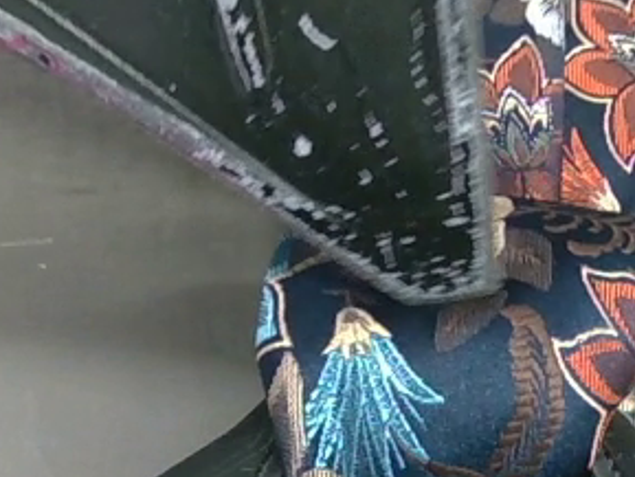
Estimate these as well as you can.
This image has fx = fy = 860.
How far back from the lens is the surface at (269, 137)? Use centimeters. Its depth is about 9.1 cm.
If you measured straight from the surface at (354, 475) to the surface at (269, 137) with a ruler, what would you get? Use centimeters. My estimate is 4.0 cm.
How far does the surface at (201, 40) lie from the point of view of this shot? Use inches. Maybe 3.4 in.
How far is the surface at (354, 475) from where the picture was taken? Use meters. 0.099 m.
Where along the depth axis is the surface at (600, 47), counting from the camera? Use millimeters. Around 141 mm.
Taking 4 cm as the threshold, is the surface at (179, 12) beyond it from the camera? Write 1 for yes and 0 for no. 1
